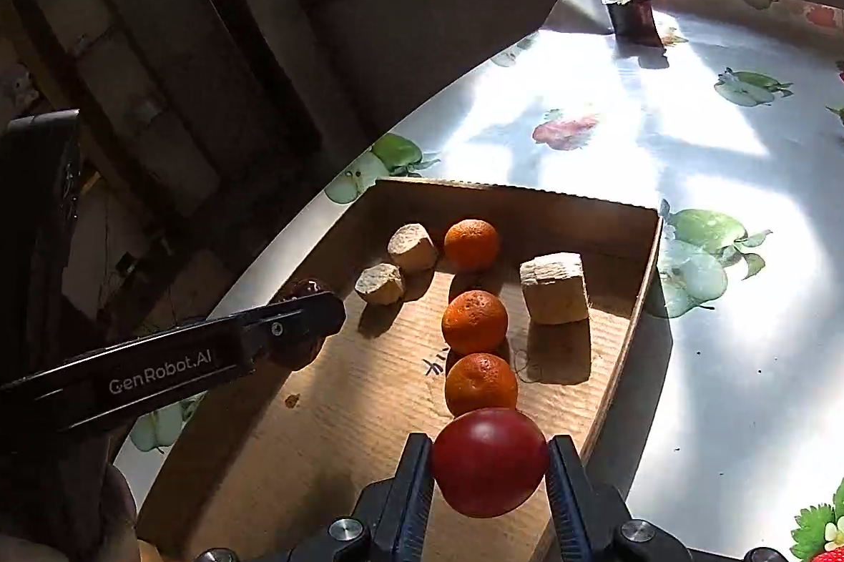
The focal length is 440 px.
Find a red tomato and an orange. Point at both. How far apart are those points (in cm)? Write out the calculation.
Red tomato: pixel (490, 456), depth: about 10.8 cm
Orange: pixel (482, 379), depth: about 18.7 cm
Difference across the image: about 1.2 cm
Depth difference = 18.7 - 10.8 = 7.9 cm
Total distance = sqrt(difference across the image^2 + depth difference^2) = sqrt(1.2^2 + 7.9^2) = 8.0 cm
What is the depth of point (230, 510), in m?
0.214
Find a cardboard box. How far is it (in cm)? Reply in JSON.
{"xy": [275, 456], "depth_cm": 22.7}
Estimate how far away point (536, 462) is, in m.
0.112
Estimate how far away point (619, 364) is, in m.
0.164
